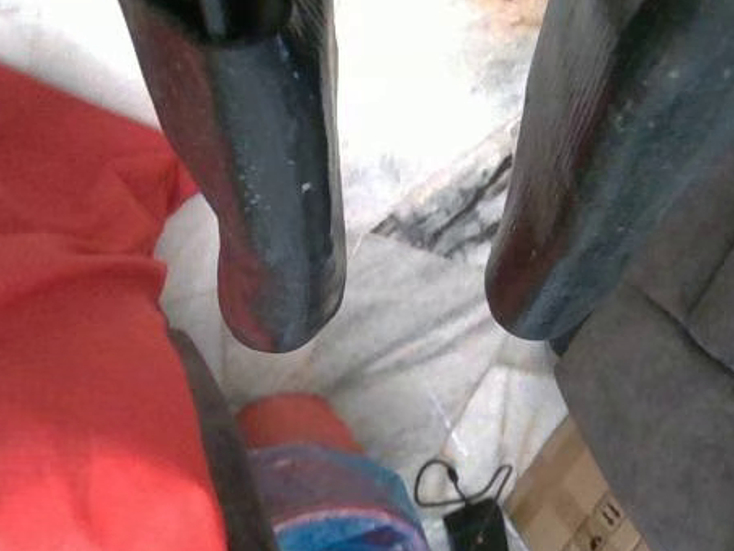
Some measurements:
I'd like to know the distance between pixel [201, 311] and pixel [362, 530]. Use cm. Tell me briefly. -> roughly 33.3 centimetres
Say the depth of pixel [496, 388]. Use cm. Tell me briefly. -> I'd say 100.3 centimetres.
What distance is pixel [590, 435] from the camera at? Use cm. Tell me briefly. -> It's 80.3 centimetres away.
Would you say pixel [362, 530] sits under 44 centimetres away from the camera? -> No
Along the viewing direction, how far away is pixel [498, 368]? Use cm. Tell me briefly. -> 98.5 centimetres from the camera.
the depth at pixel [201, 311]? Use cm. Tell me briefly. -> 80.8 centimetres, roughly.
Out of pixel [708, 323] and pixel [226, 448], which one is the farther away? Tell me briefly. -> Pixel [708, 323] is farther.
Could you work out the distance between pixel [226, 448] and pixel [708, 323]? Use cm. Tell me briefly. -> 52.7 centimetres or so.
